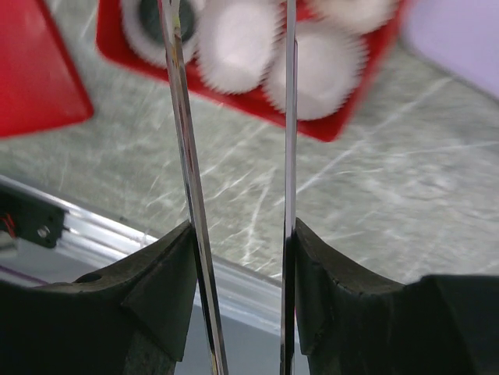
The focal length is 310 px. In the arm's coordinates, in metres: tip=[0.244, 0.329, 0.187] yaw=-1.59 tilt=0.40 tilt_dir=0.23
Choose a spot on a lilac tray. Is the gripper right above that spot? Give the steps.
Lilac tray: at (454, 33)
Spot straight below the gripper: (270, 122)
Offset right in the picture ≈ 0.151 m
Offset up in the picture ≈ 0.079 m
Picture right, in the arm's axes = (cos(yaw), sin(yaw)) = (cos(-1.59), sin(-1.59)) = (-0.019, -1.000)
Picture up, in the arm's axes = (-sin(yaw), cos(yaw)) = (1.000, -0.019)
Move = offset right · picture right + offset up · picture up = 0.151 · (-0.019, -1.000) + 0.079 · (1.000, -0.019) = (0.076, -0.153) m
Target = tip + move = (0.244, 0.329) + (0.076, -0.153) = (0.320, 0.176) m
Distance to move = √(0.076² + (-0.153)²) = 0.171 m
Lined up (within 0.02 m)? 0.171 ≥ 0.02, so no
